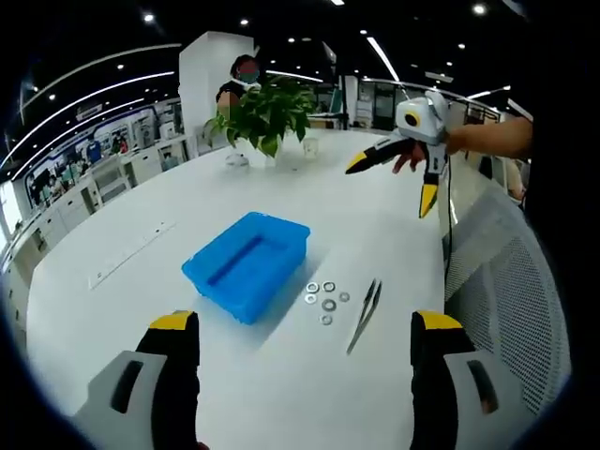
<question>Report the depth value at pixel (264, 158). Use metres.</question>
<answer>0.687 m or so.</answer>
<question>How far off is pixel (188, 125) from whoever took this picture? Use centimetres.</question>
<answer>It's roughly 262.7 cm from the lens.</answer>
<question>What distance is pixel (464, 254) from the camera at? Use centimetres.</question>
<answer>That's 29.4 cm.</answer>
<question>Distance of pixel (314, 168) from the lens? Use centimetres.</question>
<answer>Estimated at 69.5 cm.</answer>
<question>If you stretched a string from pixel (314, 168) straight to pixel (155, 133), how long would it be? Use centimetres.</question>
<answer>Roughly 360.5 cm in a straight line.</answer>
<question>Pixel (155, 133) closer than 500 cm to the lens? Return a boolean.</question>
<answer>True</answer>
